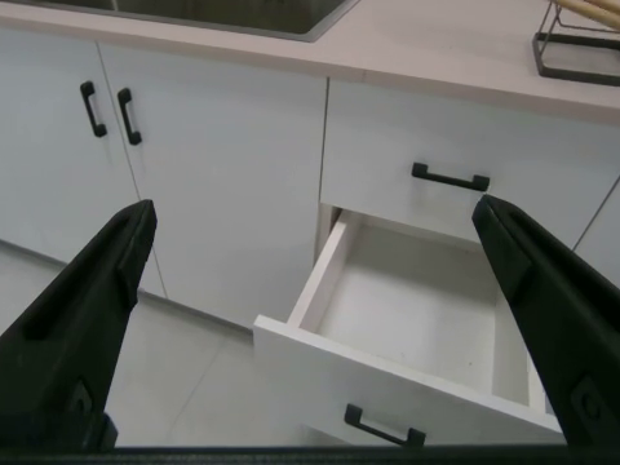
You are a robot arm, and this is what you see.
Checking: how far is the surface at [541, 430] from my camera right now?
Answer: 0.455 meters
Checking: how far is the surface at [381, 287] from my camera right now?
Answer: 0.808 meters
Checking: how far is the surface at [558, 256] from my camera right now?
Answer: 0.103 meters
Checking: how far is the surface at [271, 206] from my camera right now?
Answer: 0.750 meters
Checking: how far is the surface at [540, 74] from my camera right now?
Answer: 0.542 meters
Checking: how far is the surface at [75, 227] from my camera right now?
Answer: 0.999 meters
